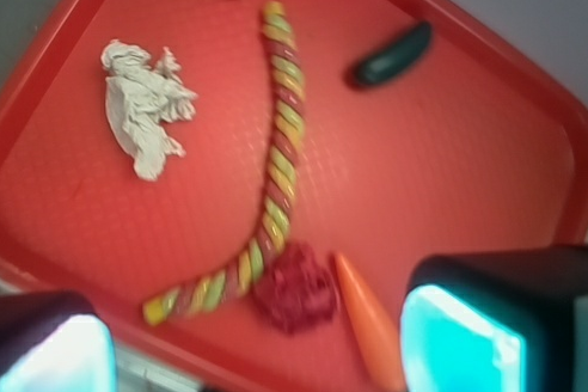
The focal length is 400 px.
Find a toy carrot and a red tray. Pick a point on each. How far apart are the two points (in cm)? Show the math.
Toy carrot: at (375, 332), depth ~ 23.4 cm
Red tray: at (471, 153), depth ~ 27.9 cm
Offset in the image plane ~ 13.6 cm
Depth offset = 27.9 - 23.4 = 4.5 cm
Total distance = sqrt(offset in the image plane**2 + depth offset**2) = sqrt(13.6**2 + 4.5**2) = 14.3 cm
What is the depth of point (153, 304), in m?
0.218
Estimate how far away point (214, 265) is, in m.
0.235
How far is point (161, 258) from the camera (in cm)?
23.1
